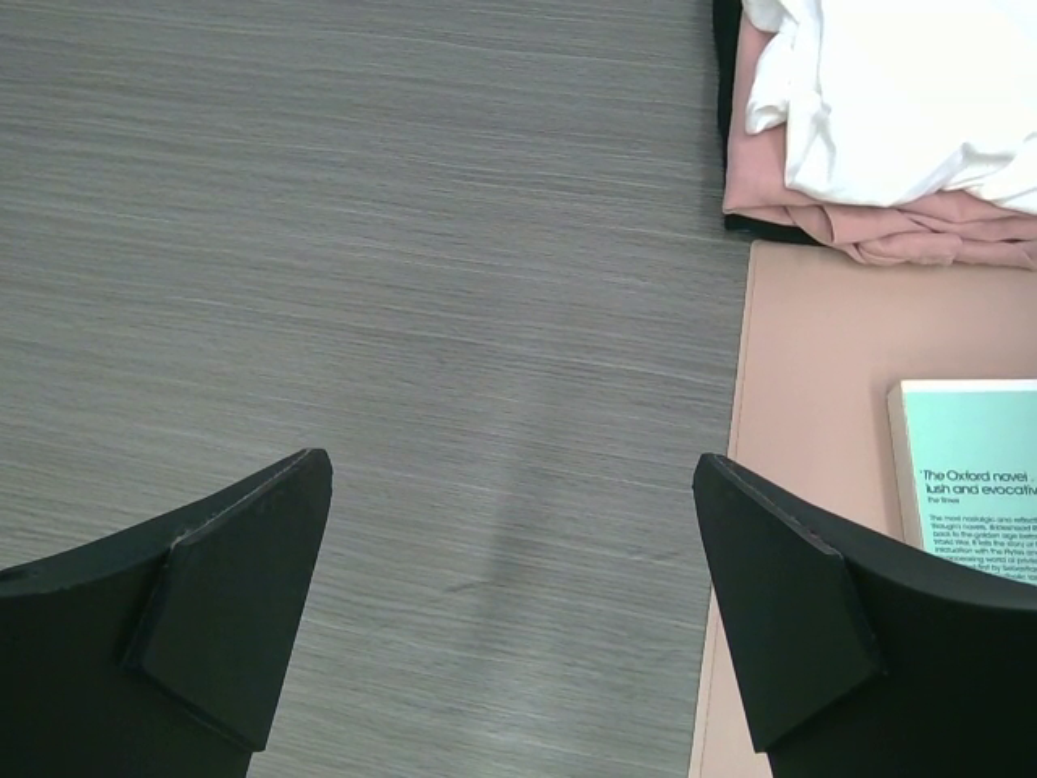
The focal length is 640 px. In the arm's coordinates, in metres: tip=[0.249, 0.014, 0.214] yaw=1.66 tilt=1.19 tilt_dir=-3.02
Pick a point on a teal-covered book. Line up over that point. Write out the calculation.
Teal-covered book: at (963, 433)
Going straight down, the gripper lands at: (541, 539)
Error right in the image ~ 0.209 m
Error up in the image ~ 0.049 m
Image right, in the arm's axes = (cos(yaw), sin(yaw)) = (cos(1.66), sin(1.66)) = (-0.089, 0.996)
Image up, in the arm's axes = (-sin(yaw), cos(yaw)) = (-0.996, -0.089)
Move = error right * image right + error up * image up = 0.209 * (-0.089, 0.996) + 0.049 * (-0.996, -0.089) = (-0.067, 0.204) m
Target = tip + move = (0.249, 0.014) + (-0.067, 0.204) = (0.182, 0.218) m
Distance to move = sqrt((-0.067)**2 + 0.204**2) = 0.215 m
Lined up before moving (within 0.02 m)? 0.215 >= 0.02, so no
